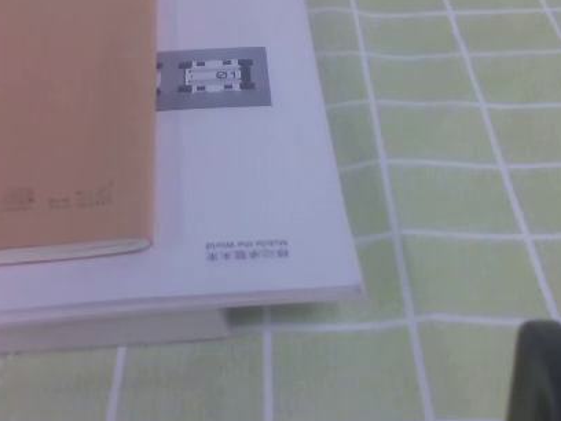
Operator: Please report the distance between the lens and pixel <495, 377>.
Robot: About 10.2 inches.
Operator: From where this photo was taken, how far away is pixel <55, 72>?
Robot: Pixel <55, 72> sits about 13.3 inches away.
Operator: So how far away from us is pixel <189, 359> in this picture?
Robot: 10.5 inches from the camera.
Operator: What is the distance between the camera and pixel <415, 248>?
Robot: Maybe 11.8 inches.
Operator: please estimate depth for pixel <323, 33>
Robot: The camera is 16.0 inches from pixel <323, 33>.
Operator: Please tell me the depth of pixel <224, 150> as seen from the camera.
Robot: About 12.3 inches from the camera.
Operator: depth of pixel <272, 77>
Robot: Pixel <272, 77> sits about 13.7 inches away.
Operator: What's the distance between pixel <189, 359> and pixel <224, 150>?
Robot: That's roughly 3.3 inches.
